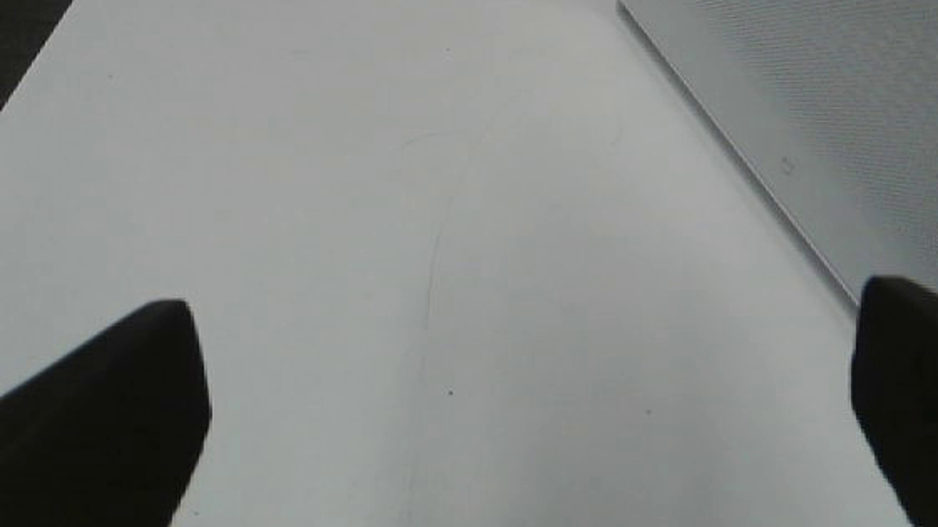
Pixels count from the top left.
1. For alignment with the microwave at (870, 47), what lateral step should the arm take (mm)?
149 to the right
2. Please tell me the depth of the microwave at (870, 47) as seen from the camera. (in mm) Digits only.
357
